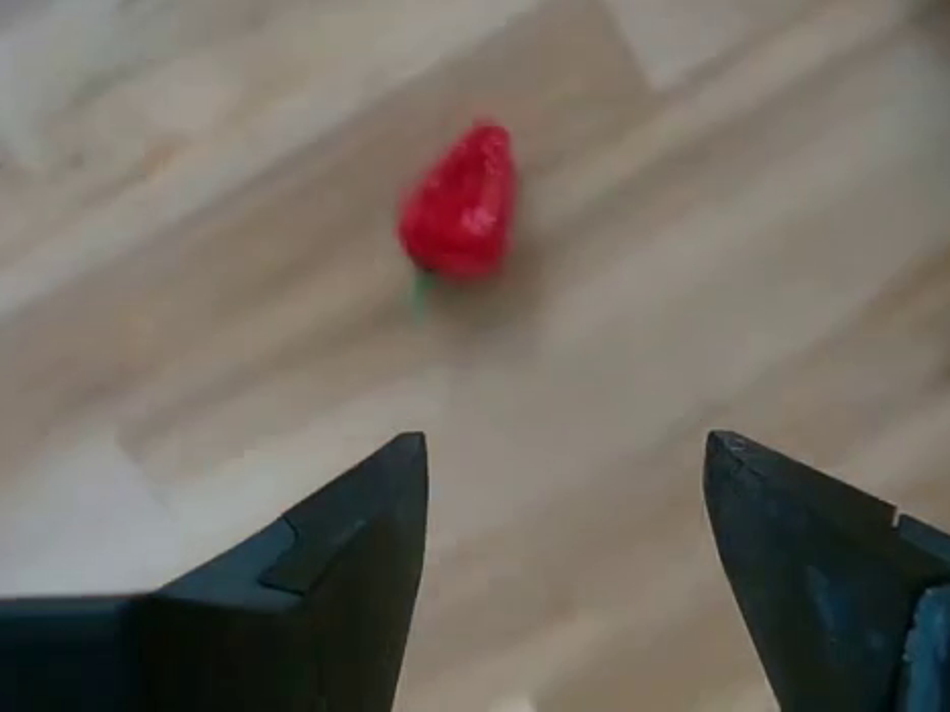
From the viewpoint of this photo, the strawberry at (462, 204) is 158 millimetres away.
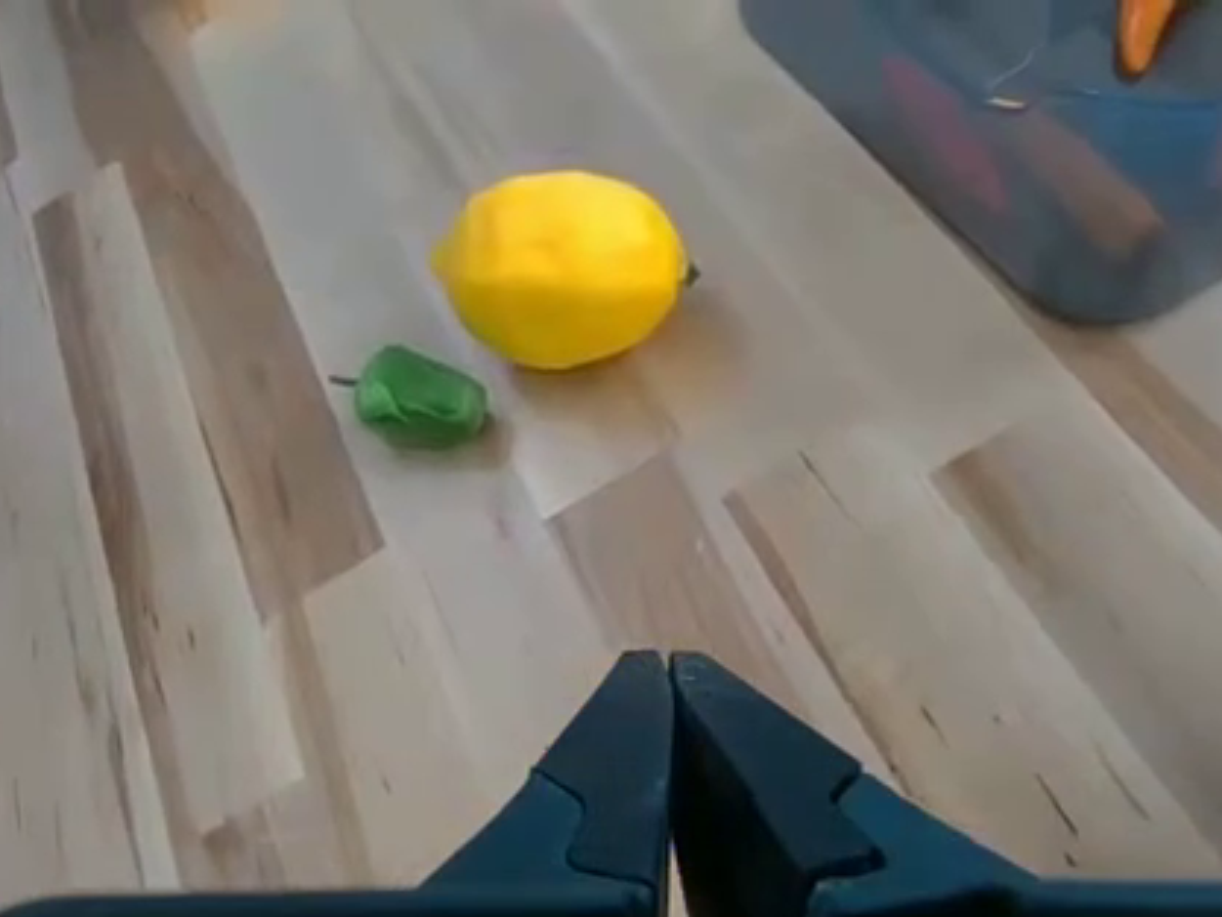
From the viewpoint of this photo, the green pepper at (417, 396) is 267 millimetres away.
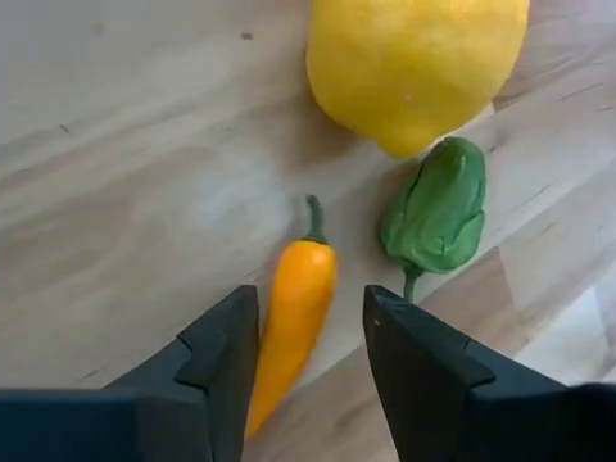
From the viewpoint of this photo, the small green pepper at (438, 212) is 115 millimetres away.
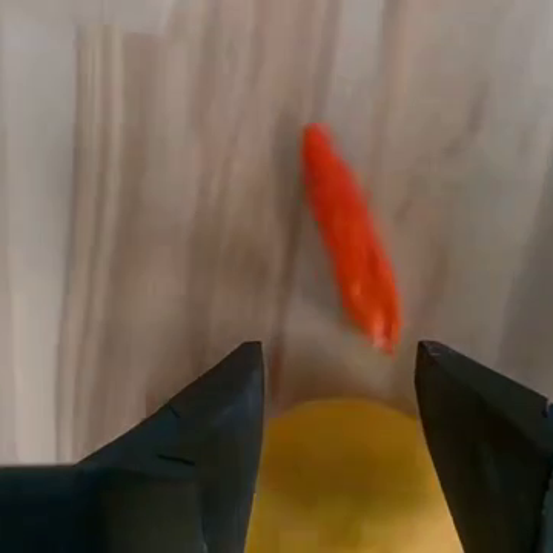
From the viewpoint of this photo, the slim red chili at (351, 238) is 117 millimetres away.
